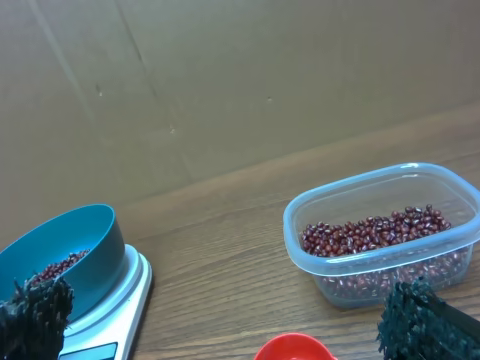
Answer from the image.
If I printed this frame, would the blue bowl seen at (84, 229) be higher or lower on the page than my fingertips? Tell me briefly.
The blue bowl seen at (84, 229) is higher in the frame.
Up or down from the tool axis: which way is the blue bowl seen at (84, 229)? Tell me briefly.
Shift down.
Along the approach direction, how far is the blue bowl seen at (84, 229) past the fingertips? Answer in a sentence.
The remaining forward travel before the fingers are even with the blue bowl seen at (84, 229) is 30.0 cm.
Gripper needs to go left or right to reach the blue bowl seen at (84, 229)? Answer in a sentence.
With respect to the fingers, the blue bowl seen at (84, 229) is located on the left.
